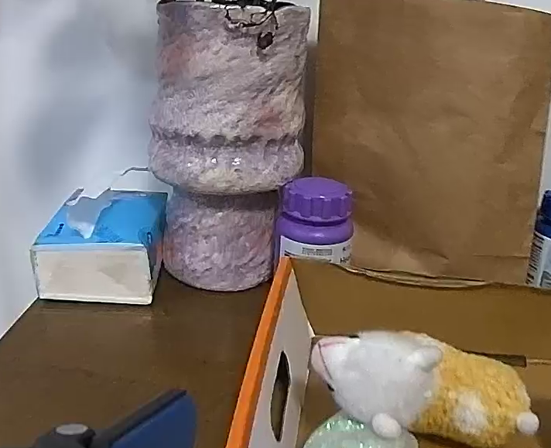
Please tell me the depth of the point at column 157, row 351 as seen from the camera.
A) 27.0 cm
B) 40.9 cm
B) 40.9 cm
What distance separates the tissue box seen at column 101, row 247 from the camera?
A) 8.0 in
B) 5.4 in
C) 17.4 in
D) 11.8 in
C) 17.4 in
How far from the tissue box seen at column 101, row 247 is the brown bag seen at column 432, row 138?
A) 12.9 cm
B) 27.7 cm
B) 27.7 cm
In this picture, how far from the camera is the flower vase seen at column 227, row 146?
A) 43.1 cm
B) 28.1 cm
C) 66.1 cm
A) 43.1 cm
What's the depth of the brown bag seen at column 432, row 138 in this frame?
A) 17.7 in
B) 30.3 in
A) 17.7 in
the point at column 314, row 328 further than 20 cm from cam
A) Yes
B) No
A) Yes
